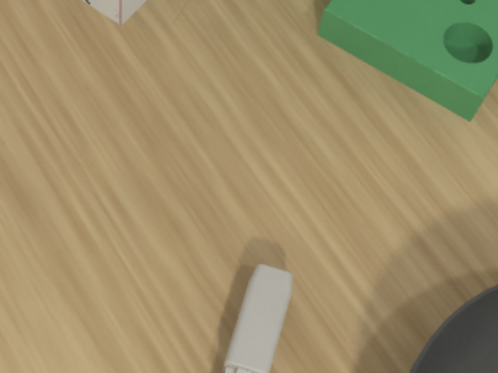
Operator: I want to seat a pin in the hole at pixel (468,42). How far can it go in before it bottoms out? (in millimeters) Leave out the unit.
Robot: 10
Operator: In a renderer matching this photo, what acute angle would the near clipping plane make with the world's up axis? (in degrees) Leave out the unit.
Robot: 62
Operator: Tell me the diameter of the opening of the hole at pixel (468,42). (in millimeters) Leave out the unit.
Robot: 18
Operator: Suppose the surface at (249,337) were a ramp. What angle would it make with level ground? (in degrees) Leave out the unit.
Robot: 0
